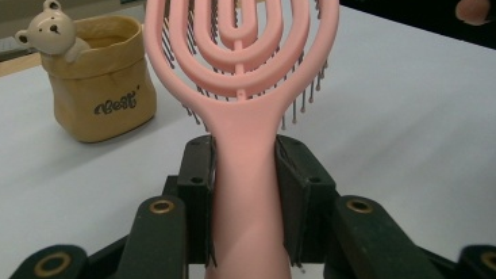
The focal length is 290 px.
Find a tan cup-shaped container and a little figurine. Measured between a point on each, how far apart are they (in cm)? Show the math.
Tan cup-shaped container: pixel (103, 88), depth ≈ 21.4 cm
Little figurine: pixel (50, 34), depth ≈ 17.7 cm
Difference in the image plane ≈ 3.2 cm
Depth difference = 21.4 − 17.7 = 3.7 cm
Distance = √(difference in the image plane² + depth difference²) = √(3.2² + 3.7²) = 4.9 cm
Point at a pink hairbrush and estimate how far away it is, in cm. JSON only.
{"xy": [242, 62], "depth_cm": 9.4}
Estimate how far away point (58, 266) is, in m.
0.055
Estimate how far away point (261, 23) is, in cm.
42.7
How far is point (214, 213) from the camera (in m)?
0.082
